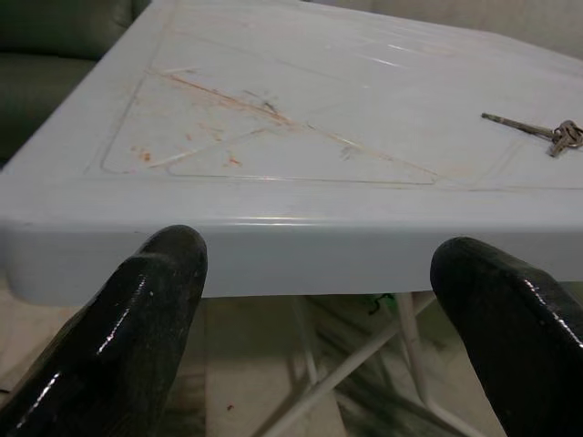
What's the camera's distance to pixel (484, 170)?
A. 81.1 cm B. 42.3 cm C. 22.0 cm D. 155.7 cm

C. 22.0 cm

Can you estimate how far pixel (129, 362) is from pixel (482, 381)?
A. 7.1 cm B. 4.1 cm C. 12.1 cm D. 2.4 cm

A. 7.1 cm

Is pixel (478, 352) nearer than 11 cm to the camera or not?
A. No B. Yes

B. Yes

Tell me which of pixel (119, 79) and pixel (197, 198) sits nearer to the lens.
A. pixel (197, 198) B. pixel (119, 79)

A. pixel (197, 198)

